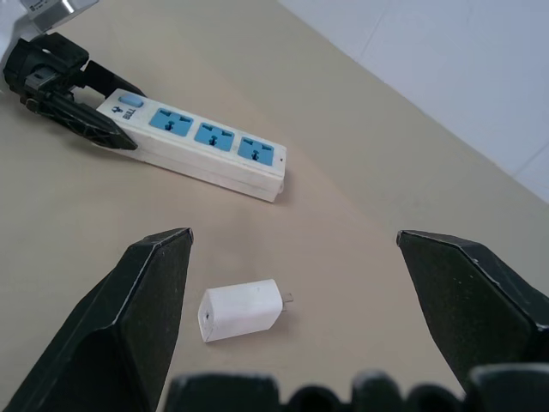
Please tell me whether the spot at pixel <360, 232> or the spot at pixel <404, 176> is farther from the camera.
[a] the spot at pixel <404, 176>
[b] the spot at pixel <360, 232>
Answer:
[a]
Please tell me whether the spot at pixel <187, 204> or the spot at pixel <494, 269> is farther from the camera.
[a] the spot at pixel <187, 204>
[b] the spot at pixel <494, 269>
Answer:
[a]
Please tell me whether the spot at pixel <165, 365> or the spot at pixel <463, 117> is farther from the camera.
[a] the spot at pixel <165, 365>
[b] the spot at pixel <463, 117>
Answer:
[b]
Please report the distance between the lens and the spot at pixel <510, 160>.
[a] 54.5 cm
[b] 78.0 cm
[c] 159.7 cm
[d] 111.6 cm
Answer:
[a]
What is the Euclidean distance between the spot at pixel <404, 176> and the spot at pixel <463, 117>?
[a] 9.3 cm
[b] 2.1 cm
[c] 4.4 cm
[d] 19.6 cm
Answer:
[d]
